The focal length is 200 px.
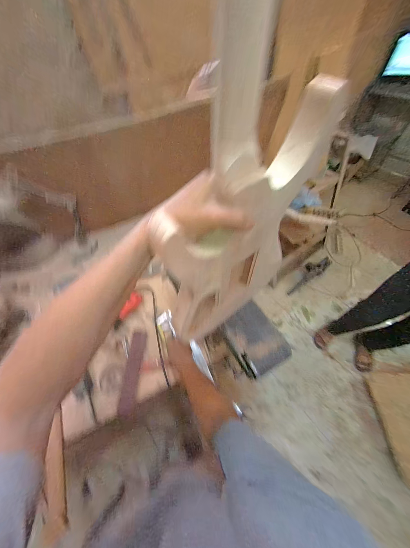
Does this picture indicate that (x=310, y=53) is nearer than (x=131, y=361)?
No

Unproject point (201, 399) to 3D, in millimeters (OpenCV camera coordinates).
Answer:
(-9, 298, 490)

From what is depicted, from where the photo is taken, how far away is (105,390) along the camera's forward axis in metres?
0.69

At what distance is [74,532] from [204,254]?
774 mm

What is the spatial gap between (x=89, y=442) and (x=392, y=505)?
136.4cm

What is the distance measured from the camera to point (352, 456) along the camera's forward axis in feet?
3.51

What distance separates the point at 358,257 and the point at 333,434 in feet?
4.05

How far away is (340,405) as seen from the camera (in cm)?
117.6

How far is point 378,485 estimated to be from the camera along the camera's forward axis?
98.4cm

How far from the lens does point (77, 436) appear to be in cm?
61.9

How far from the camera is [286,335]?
58.81 inches

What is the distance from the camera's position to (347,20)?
1.29 meters

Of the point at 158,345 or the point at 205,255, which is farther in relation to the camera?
the point at 158,345

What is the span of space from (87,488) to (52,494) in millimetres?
85

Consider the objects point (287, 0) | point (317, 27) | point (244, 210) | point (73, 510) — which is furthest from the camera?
point (317, 27)

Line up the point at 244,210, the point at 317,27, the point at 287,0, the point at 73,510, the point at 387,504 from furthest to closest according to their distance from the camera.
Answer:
the point at 317,27
the point at 287,0
the point at 387,504
the point at 73,510
the point at 244,210

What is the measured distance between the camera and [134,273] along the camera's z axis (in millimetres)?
245

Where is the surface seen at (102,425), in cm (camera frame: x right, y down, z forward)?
(-32.1, 47.4, 64.1)

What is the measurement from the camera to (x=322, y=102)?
230 millimetres

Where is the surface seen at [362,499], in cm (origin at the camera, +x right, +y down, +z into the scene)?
(77.6, 110.4, 100.8)

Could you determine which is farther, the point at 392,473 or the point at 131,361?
the point at 392,473

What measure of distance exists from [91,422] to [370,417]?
4.415 ft

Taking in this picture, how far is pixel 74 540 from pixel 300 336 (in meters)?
1.41
